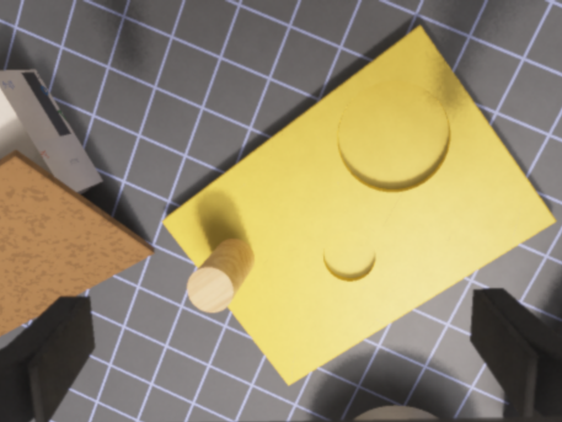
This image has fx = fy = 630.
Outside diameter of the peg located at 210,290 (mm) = 17
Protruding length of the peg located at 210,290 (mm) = 37
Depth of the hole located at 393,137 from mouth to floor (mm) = 6
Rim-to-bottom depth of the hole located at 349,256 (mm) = 4
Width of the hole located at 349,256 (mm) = 21
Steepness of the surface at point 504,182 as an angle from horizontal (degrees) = 0
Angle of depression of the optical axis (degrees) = 74
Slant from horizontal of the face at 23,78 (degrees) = 90
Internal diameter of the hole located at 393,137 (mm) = 41
